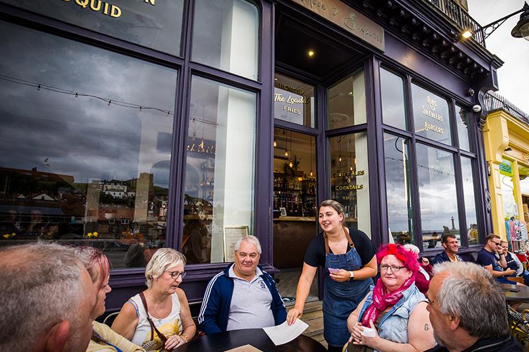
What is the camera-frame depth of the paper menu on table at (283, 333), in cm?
220.9
